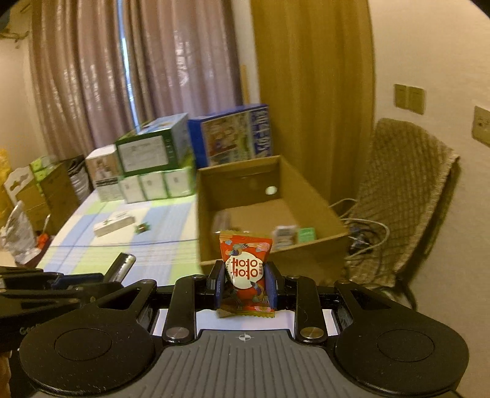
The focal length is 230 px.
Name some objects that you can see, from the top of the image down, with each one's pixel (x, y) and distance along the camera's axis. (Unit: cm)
1. blue box: [240, 133], 72.3 cm
2. green and white box: [163, 143], 62.9 cm
3. white and brown box: [103, 165], 68.1 cm
4. chair with beige cover: [408, 178], 61.3 cm
5. small white box: [178, 181], 69.4 cm
6. small white box: [153, 184], 69.5 cm
7. small white box: [131, 189], 70.0 cm
8. open cardboard box: [259, 196], 62.5 cm
9. small white box: [118, 221], 60.0 cm
10. small green object: [139, 228], 58.2 cm
11. small green object: [307, 234], 41.7 cm

